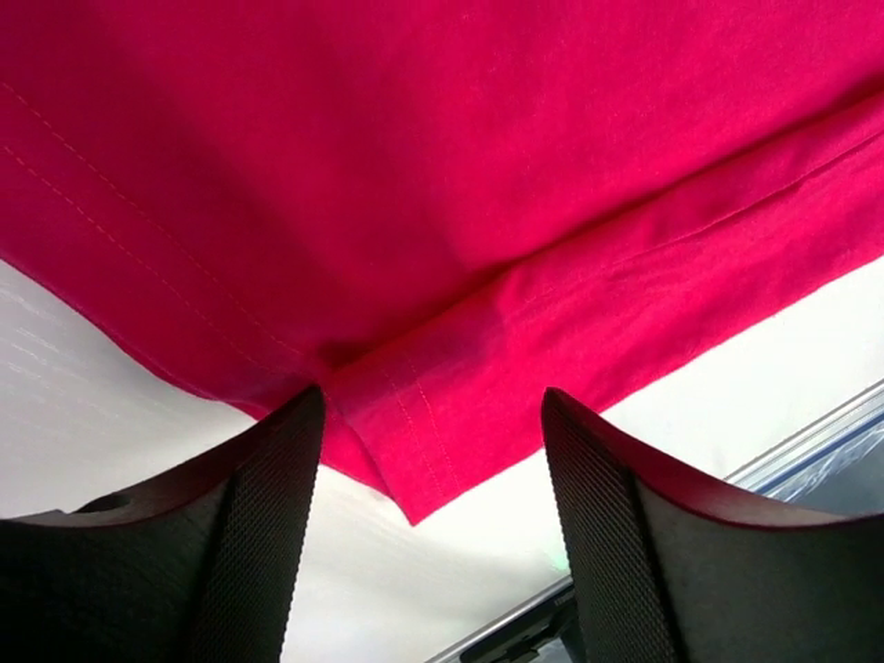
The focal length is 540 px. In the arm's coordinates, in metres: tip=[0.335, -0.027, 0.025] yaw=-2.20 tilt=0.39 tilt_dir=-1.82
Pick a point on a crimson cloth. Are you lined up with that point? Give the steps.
Crimson cloth: pixel (439, 210)
Going straight down, the gripper lands at: (422, 383)
Error right in the picture ≈ 0.007 m
Error up in the picture ≈ 0.052 m
Picture right, in the arm's axes = (cos(yaw), sin(yaw)) = (cos(-2.20), sin(-2.20)) = (-0.589, -0.808)
Picture up, in the arm's axes = (-sin(yaw), cos(yaw)) = (0.808, -0.589)
Move = error right · picture right + error up · picture up = 0.007 · (-0.589, -0.808) + 0.052 · (0.808, -0.589) = (0.038, -0.036) m
Goal = tip + move = (0.335, -0.027) + (0.038, -0.036) = (0.373, -0.063) m
Distance to move = √(0.038² + (-0.036)²) = 0.052 m
Lined up (within 0.02 m)? 0.052 ≥ 0.02, so no
